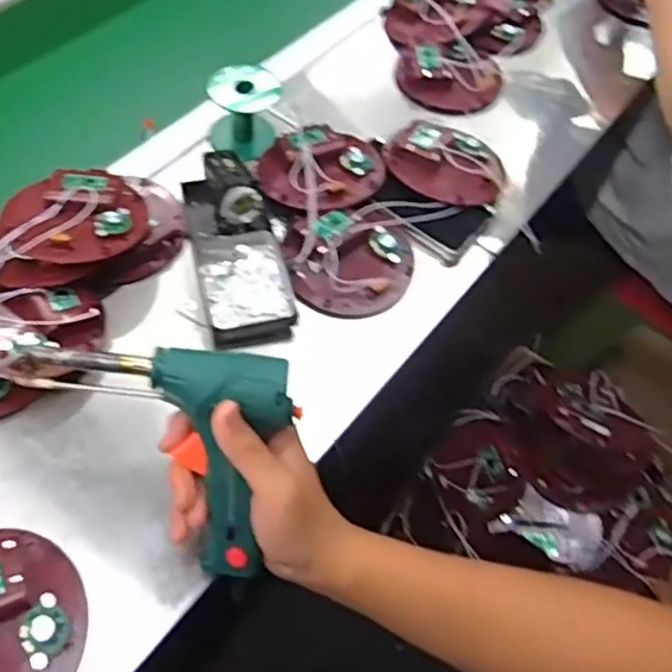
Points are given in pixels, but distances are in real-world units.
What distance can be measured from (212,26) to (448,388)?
0.696 metres

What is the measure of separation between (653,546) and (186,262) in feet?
2.135

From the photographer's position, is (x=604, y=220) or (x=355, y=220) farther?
(x=604, y=220)

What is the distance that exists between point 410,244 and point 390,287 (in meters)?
0.067

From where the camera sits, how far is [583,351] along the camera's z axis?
1538mm

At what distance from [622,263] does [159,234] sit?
69.7cm

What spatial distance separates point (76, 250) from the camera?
529 millimetres

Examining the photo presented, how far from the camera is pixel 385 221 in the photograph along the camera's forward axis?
64.6 cm

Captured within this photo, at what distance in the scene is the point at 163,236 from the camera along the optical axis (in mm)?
591

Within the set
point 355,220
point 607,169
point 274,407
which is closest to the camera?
point 274,407

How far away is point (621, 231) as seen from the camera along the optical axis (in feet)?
3.172

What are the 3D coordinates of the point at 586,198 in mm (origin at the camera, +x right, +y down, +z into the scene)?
(336, -199, 961)

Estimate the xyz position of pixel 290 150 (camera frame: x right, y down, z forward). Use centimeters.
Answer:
(-4.6, -18.5, 64.4)

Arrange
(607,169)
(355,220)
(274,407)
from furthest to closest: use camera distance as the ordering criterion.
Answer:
(607,169) → (355,220) → (274,407)

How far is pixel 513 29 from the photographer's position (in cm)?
81.6

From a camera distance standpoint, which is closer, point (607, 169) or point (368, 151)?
point (368, 151)

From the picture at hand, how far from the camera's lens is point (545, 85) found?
807mm

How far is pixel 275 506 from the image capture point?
16.26 inches

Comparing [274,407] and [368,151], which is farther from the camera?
[368,151]

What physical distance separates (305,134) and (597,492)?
54.2 centimetres

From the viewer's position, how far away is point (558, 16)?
0.910 meters

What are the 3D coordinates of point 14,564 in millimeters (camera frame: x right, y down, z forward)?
(-211, 144, 444)

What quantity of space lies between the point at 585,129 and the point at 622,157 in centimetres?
20.2
